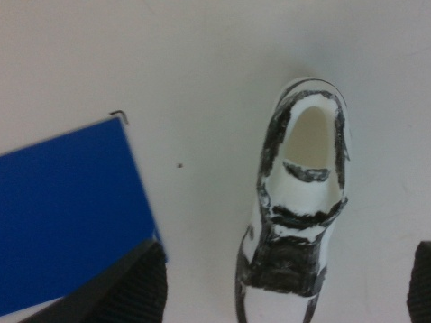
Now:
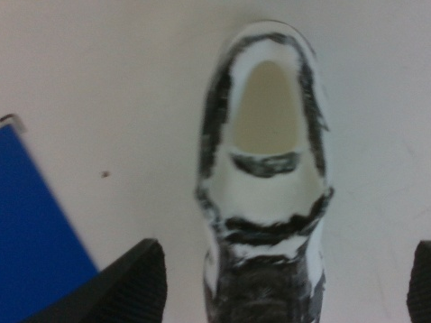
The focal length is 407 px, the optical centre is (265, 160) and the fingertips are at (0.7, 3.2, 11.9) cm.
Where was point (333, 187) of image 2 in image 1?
[347, 197]
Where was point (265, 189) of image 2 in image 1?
[304, 190]
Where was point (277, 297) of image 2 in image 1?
[295, 269]
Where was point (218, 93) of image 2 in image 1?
[280, 122]
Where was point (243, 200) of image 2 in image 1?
[287, 195]
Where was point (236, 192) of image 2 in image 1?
[284, 189]
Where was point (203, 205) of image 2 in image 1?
[261, 193]
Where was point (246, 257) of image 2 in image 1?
[281, 235]
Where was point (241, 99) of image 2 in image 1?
[293, 129]
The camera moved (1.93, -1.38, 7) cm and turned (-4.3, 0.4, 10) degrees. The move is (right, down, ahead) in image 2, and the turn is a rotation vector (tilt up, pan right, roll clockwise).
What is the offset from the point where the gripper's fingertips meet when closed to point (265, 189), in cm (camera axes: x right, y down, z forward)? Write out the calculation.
Same point in image 1: (304, 190)
Lens distortion: small
Without the rotation = (304, 190) rotated by (4.3, -0.4, -10) degrees = (303, 153)
Shift in x = 303 − 265 = 38 px
Pixels from centre = 303 − 265 = 38 px
Depth = (focal length × move right − pixels from centre × move ahead) ÷ shift = (407 × 1.93 − 38 × 7) ÷ 38 = (785.51 − 266) ÷ 38 = 519.51 ÷ 38 = 13.7 cm
Right of the camera = (x − centre x) × depth ÷ focal length = (265 − 265) × 13.7 ÷ 407 = 0.0 cm
Down from the camera = (y − centre y) × depth ÷ focal length = (189 − 160) × 13.7 ÷ 407 = 1.0 cm
Offset = (right, down, depth) − fingertips = (0.0, 1.0, 13.7) − (0.7, 3.2, 11.9) = (-0.7, -2.2, 1.8) cm
Is that point where the fingertips would close? no
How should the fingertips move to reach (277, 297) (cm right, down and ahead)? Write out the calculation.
Same point in image 1: (295, 269)
Lens distortion: small
Without the rotation = (295, 269) rotated by (4.3, -0.4, -10) degrees = (307, 230)
Shift in y = 230 − 297 = -67 px
Pixels from centre = 230 − 160 = 70 px
Depth = (focal length × move down − pixels from centre × move ahead) ÷ shift = (407 × (-1.38) − 70 × 7) ÷ (-67) = (-561.66 − 490) ÷ (-67) = -1051.66 ÷ (-67) = 15.7 cm
Right of the camera = (x − centre x) × depth ÷ focal length = (277 − 265) × 15.7 ÷ 407 = 0.5 cm
Down from the camera = (y − centre y) × depth ÷ focal length = (297 − 160) × 15.7 ÷ 407 = 5.3 cm
Offset = (right, down, depth) − fingertips = (0.5, 5.3, 15.7) − (0.7, 3.2, 11.9) = (-0.2, 2.1, 3.8) cm
Is that point where the fingertips would close? no
